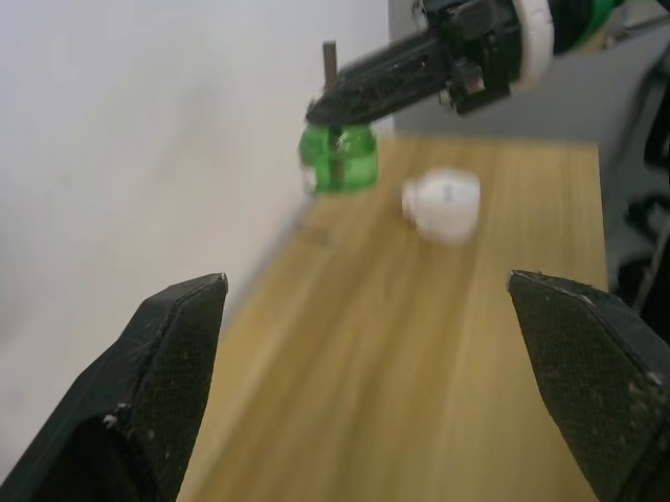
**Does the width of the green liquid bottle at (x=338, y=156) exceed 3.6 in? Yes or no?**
no

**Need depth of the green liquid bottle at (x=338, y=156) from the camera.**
About 8.5 in from the camera.

